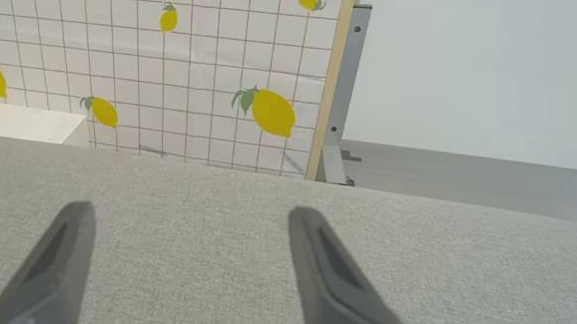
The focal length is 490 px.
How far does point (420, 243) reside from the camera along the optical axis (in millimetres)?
402

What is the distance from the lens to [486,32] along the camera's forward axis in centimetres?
106.1

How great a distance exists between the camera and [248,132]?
97.4 cm

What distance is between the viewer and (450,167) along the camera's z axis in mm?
1219

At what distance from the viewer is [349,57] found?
3.479ft

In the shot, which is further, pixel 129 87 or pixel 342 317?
pixel 129 87

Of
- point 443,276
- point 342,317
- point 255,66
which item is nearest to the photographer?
point 342,317

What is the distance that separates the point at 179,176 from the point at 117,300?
0.527 ft

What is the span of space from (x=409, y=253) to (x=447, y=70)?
0.789m

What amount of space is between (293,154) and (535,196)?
0.597 meters

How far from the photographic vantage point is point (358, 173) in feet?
3.948

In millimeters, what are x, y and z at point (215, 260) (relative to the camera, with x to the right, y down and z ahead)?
(-49, 68, 336)

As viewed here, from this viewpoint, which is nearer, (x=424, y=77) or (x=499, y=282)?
(x=499, y=282)

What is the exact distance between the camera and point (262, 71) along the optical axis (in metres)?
0.912

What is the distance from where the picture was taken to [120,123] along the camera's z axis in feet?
3.194

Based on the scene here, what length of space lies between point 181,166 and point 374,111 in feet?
2.509

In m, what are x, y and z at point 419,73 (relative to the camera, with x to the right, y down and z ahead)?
(0.263, -0.183, 1.103)

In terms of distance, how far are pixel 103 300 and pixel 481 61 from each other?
0.982 m

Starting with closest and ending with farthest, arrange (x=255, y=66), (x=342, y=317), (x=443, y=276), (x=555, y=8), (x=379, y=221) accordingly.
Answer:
1. (x=342, y=317)
2. (x=443, y=276)
3. (x=379, y=221)
4. (x=255, y=66)
5. (x=555, y=8)

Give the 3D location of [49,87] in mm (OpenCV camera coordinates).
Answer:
(-480, -155, 936)

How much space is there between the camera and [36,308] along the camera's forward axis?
7.7 centimetres

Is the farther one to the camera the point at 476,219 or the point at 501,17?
the point at 501,17

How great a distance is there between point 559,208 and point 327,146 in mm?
554
